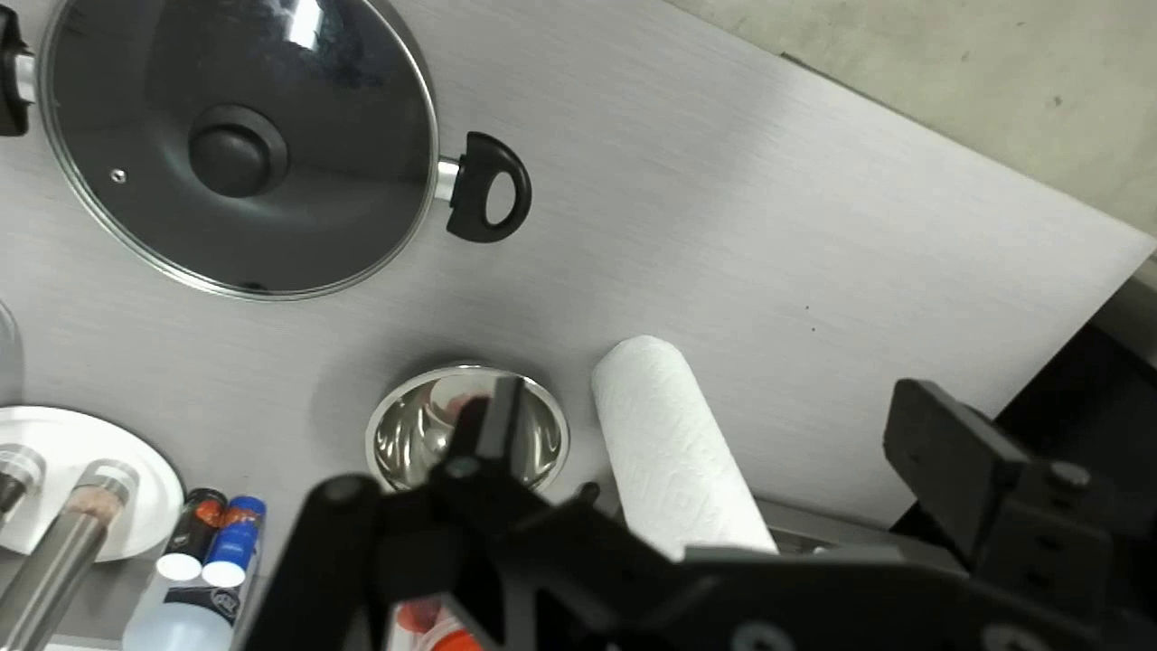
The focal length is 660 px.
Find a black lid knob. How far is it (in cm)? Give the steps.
Pixel: (231, 162)
Edge pixels: (238, 106), (238, 198)
Size in pixels = 198 - 106 = 92 px
Real size ~ 6.0 cm
Distance from the camera = focal length * real size / size in pixels = 660 * 6.0 / 92 = 43.0 cm
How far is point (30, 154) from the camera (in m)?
0.487
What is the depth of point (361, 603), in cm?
8.5
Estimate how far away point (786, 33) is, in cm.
106.2
